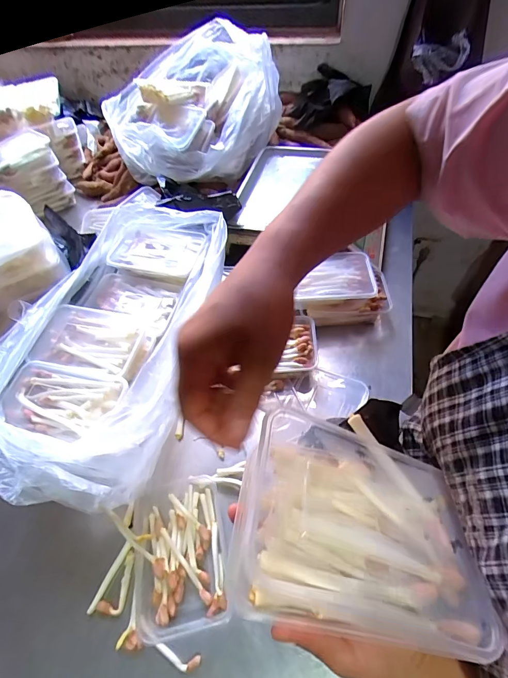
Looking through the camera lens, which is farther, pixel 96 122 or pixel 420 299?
pixel 420 299

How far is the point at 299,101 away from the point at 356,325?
663 millimetres

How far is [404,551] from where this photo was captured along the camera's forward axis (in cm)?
24.2

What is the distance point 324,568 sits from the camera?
23.6 centimetres

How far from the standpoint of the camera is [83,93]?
1.129 meters

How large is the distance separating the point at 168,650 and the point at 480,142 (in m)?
0.577

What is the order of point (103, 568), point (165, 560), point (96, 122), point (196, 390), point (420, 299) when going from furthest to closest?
point (420, 299) → point (96, 122) → point (103, 568) → point (165, 560) → point (196, 390)

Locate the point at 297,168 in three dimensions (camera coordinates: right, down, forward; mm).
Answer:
(104, -405, 862)

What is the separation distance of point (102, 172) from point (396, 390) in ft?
2.959

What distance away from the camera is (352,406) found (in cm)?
60.6

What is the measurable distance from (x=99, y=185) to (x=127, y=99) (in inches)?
8.43

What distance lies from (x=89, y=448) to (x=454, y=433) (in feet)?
1.231

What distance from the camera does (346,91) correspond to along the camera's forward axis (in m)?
0.951

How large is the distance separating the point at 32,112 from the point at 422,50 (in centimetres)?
88.8

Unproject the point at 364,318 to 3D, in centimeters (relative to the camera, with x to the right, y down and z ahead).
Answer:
(20.2, -3.8, 66.4)

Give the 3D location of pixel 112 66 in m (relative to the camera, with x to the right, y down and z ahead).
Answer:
(-0.400, -0.769, 1.022)

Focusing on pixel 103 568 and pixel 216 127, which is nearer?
pixel 103 568

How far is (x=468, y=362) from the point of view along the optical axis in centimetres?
25.8

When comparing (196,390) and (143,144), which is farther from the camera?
(143,144)

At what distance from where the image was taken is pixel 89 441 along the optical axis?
419 mm

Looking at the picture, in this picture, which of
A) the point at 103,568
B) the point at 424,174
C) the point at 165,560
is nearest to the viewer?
the point at 424,174

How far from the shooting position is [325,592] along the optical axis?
22.8 cm

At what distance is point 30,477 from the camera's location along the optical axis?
425mm
